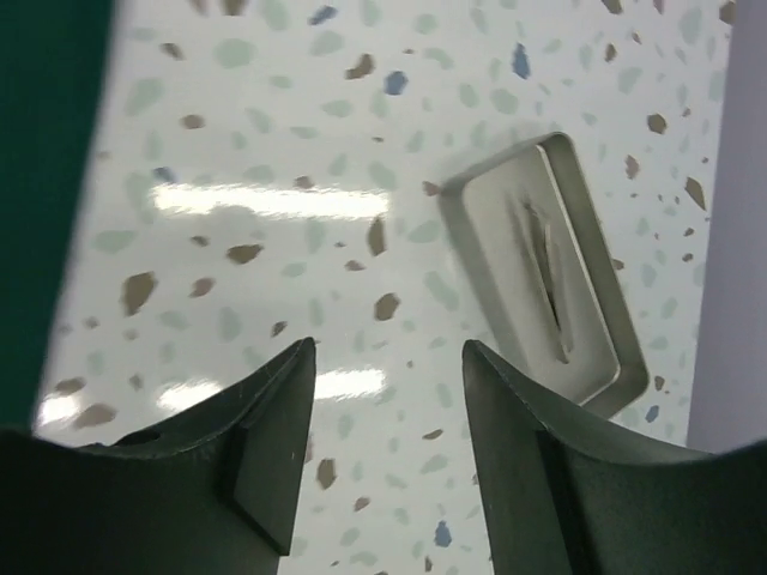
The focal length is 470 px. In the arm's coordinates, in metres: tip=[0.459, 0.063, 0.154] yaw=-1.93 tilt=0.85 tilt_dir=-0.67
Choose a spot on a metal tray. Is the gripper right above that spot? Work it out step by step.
Metal tray: pixel (523, 224)
Going straight down, the gripper lands at: (314, 307)
Gap right in the picture ~ 0.142 m
Gap up in the picture ~ 0.052 m
Picture right, in the arm's axes = (cos(yaw), sin(yaw)) = (cos(-1.93), sin(-1.93)) = (-0.352, -0.936)
Picture up, in the arm's axes = (-sin(yaw), cos(yaw)) = (0.936, -0.352)
Move = gap right * picture right + gap up * picture up = 0.142 * (-0.352, -0.936) + 0.052 * (0.936, -0.352) = (-0.001, -0.151) m
Goal = tip + move = (0.459, 0.063) + (-0.001, -0.151) = (0.458, -0.088) m
Length of the move = sqrt((-0.001)**2 + (-0.151)**2) = 0.151 m
Lined up (within 0.02 m)? 0.151 >= 0.02, so no
